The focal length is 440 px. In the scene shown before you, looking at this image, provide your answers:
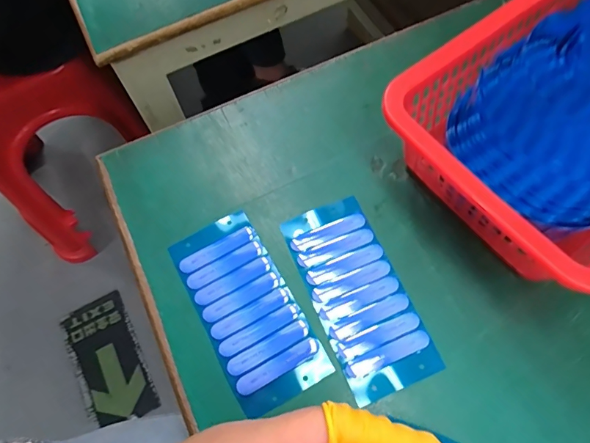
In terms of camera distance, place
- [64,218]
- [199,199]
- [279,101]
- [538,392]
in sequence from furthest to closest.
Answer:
[64,218]
[279,101]
[199,199]
[538,392]

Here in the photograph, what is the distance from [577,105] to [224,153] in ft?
0.736

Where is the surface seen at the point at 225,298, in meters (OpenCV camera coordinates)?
(-0.042, 0.047, 0.268)

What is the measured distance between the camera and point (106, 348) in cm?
102.5

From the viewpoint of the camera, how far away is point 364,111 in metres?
0.320

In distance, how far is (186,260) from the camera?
0.913ft

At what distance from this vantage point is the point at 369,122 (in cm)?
31.5

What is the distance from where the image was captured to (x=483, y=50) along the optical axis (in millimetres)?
281

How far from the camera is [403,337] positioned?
25.4 centimetres

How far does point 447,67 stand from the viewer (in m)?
0.262

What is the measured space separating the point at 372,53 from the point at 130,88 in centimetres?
22.5

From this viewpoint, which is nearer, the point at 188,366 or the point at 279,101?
the point at 188,366

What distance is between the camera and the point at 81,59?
29.33 inches

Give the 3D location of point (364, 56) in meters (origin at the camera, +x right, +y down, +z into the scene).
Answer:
(0.054, -0.129, 0.343)

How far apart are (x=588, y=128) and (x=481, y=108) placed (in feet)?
0.194

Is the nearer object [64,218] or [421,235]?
[421,235]

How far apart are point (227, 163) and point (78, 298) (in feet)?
3.208

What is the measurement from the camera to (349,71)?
1.109 ft

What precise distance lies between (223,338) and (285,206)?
0.094 metres

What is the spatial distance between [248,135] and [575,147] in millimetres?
208

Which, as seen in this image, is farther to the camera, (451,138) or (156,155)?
(156,155)

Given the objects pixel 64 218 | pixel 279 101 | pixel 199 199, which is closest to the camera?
pixel 199 199

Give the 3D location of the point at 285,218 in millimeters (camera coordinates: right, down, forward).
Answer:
(-6, -2, 289)
